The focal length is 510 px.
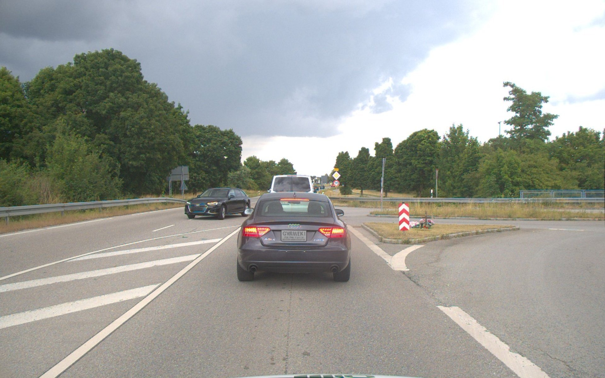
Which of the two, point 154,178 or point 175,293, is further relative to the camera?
point 154,178

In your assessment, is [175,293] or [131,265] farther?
[131,265]

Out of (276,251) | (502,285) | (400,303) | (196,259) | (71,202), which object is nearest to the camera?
(400,303)

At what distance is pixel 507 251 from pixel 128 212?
2045 centimetres

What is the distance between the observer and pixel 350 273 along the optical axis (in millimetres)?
7861

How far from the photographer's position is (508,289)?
773 centimetres

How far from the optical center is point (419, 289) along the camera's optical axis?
7.55 metres

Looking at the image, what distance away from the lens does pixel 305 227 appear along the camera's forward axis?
7380 mm

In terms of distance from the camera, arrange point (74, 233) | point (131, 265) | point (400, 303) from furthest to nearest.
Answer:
point (74, 233), point (131, 265), point (400, 303)

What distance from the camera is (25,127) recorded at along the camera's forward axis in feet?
128

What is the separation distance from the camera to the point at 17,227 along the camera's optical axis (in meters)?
16.5

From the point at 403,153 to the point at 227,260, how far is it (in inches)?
2385

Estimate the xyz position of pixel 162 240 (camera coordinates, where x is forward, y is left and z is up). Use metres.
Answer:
(14.13, 4.04, -1.44)

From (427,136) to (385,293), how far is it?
2503 inches

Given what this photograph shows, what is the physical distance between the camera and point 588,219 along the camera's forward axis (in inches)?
1039

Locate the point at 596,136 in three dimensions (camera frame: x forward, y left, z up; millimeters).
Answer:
(61817, -35059, 5701)

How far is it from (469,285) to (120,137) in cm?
3560

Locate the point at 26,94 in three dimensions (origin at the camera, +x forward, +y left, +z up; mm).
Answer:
(44688, 24679, 7698)

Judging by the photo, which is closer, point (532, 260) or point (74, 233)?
point (532, 260)

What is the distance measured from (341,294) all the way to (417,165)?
6076 cm

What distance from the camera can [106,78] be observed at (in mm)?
40136

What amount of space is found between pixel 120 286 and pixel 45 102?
39306 millimetres

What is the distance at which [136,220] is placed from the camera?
21993mm
